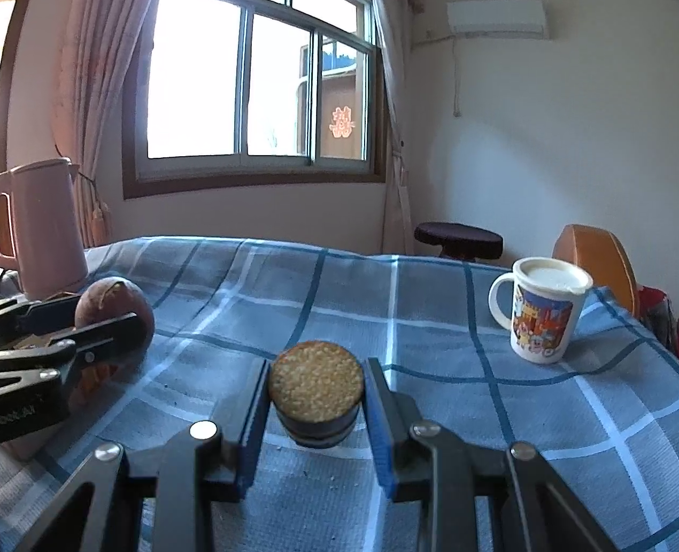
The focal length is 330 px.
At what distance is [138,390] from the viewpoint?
0.752 feet

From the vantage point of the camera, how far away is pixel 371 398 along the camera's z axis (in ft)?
0.307

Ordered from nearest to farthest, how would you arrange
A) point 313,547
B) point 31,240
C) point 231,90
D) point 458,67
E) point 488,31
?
point 313,547 → point 31,240 → point 231,90 → point 488,31 → point 458,67

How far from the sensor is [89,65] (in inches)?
27.48

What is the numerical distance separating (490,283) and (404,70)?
2440mm

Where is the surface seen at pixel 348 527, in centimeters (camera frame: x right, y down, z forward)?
(0.8, 13.9, 14.2)

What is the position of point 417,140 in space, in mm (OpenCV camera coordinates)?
(664, -1121, 2505)

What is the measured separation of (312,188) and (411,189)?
1.101 meters

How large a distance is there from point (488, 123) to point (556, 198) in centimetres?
74.1

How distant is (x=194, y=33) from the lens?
1126 mm

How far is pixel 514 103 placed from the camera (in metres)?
1.916

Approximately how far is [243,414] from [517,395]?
0.275 metres

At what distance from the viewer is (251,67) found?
1.393 meters

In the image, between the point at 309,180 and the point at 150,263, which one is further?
the point at 309,180

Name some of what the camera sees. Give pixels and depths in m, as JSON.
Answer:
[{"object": "cartoon mug", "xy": [542, 314], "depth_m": 0.290}, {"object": "pink kettle", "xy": [37, 234], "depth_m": 0.350}]

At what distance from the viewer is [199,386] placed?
25.2 cm

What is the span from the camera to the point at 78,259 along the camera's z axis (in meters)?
0.429

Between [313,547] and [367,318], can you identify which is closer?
[313,547]
